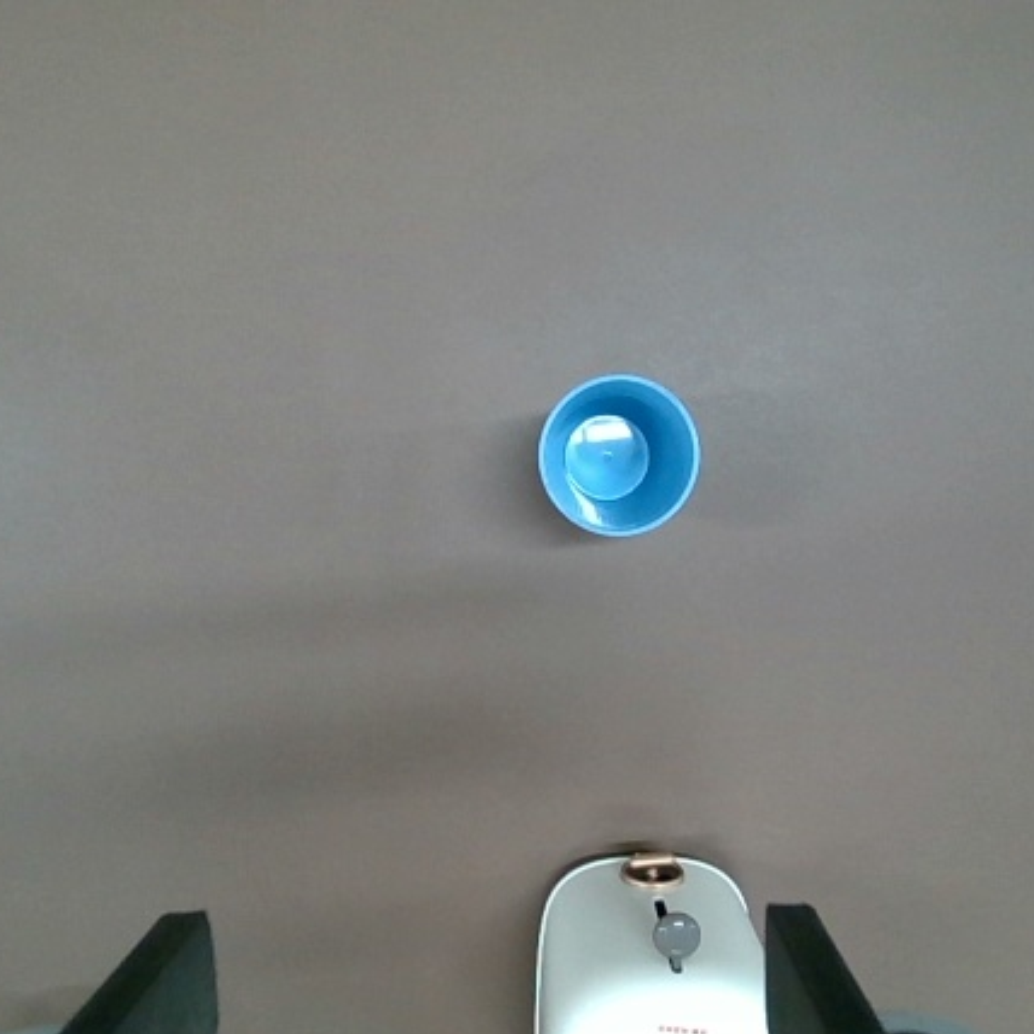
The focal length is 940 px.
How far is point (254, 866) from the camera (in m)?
0.63
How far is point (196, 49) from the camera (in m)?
0.56
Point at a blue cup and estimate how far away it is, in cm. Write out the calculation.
Location: (619, 440)
Edge pixels: (539, 455), (699, 455)
Size in pixels = 699 - 539 = 160 px
Actual size ≈ 9.4 cm
Distance from the camera = focal length · actual size / size in pixels = 940 · 9.4 / 160 = 55.2 cm
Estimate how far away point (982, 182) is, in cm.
56.9
